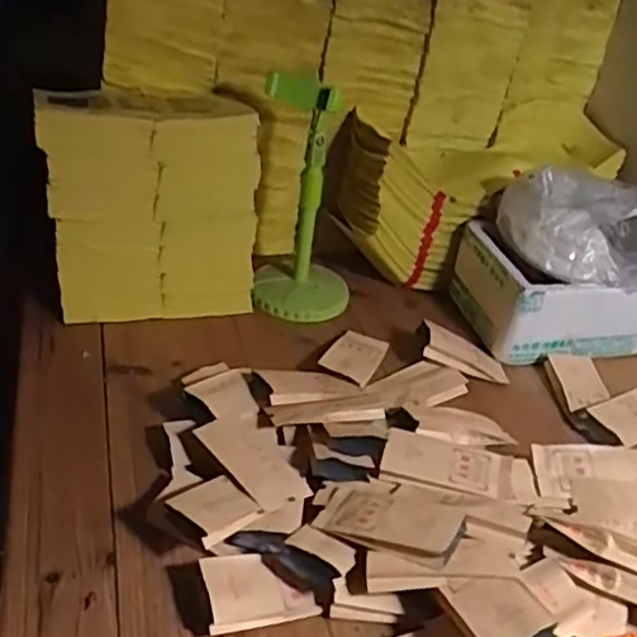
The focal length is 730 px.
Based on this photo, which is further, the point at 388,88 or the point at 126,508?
the point at 388,88

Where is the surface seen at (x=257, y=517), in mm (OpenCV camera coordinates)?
(-49, 159, 587)

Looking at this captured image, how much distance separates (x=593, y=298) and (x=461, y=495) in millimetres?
334

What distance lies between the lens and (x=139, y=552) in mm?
594

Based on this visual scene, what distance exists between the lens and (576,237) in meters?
0.829

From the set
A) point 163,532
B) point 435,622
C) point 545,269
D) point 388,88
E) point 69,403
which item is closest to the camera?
point 435,622

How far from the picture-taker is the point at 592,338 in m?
0.879

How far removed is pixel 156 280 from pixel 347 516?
15.55 inches

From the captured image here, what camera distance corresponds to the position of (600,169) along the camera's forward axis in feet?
3.146

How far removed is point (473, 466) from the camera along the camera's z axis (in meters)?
0.648

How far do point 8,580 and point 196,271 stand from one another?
1.350 feet

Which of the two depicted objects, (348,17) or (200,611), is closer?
(200,611)

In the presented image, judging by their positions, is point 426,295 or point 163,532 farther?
point 426,295

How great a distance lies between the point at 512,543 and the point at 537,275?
1.227ft

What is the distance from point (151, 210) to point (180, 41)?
20.3 centimetres

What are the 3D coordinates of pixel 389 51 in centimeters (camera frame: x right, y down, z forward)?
(9.1, -34.4, 93.7)

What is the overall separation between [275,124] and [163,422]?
42.7 centimetres

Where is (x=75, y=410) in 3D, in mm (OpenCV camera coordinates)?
(-232, 88, 699)

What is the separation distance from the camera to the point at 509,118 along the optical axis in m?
1.044

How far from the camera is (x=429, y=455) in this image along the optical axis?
65.7 cm

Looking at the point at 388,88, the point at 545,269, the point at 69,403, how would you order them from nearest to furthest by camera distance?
the point at 69,403 → the point at 545,269 → the point at 388,88

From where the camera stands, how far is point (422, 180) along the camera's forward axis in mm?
922

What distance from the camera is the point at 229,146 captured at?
2.516ft
